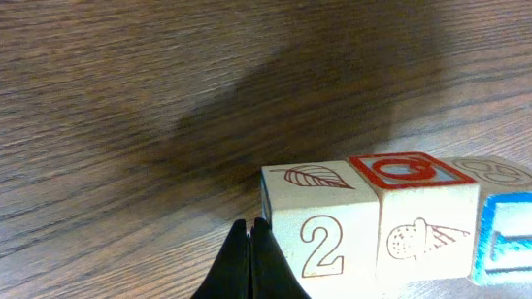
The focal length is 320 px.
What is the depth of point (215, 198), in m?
0.11
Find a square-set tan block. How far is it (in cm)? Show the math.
Pixel: (318, 198)
Opposite edges: (272, 229), (377, 229)
Size in pixels = 377 - 272 = 105 px
True size ≈ 3.0 cm
Distance from the camera = focal length · true size / size in pixels = 320 · 3.0 / 105 = 9.1 cm
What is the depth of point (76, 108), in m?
0.09
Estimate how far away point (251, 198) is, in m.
0.12
